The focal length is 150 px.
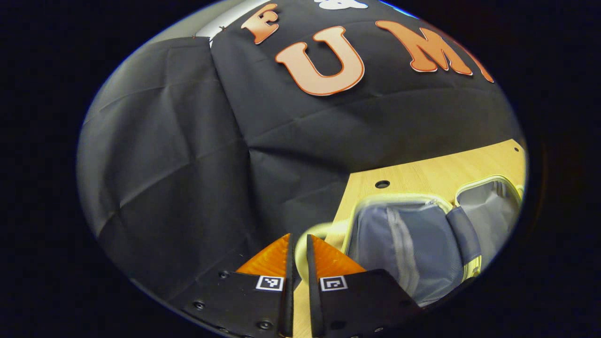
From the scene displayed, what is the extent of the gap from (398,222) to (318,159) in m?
0.490

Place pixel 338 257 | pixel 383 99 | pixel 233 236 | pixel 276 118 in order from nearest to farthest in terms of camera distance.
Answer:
pixel 338 257
pixel 383 99
pixel 233 236
pixel 276 118

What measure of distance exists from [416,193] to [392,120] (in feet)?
1.035

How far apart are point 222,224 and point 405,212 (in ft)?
1.966

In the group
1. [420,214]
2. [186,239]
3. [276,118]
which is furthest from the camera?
[276,118]

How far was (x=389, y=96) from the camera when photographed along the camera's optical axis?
1.344ft

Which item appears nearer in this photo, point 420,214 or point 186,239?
point 420,214

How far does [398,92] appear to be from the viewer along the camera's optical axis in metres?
0.382

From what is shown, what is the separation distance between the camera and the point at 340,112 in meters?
0.533

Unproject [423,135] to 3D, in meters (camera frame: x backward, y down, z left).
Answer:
(-0.436, -0.166, -0.492)

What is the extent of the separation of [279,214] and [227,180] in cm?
33.4

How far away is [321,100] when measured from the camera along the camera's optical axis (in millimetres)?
528

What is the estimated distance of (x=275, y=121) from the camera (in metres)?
0.637

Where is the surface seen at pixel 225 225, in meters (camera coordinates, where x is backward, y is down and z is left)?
(-0.504, 0.237, 0.297)

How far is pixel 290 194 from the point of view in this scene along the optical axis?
0.744 m

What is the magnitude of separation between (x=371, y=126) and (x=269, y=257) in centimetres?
58.8

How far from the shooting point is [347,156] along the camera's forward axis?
638 mm

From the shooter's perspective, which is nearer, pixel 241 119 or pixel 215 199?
pixel 215 199

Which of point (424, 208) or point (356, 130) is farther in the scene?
point (356, 130)

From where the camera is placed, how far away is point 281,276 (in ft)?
0.221

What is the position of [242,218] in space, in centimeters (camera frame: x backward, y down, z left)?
(-59.1, 23.0, 25.1)

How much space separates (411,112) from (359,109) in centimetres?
20.9

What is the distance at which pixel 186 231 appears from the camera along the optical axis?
0.359 meters
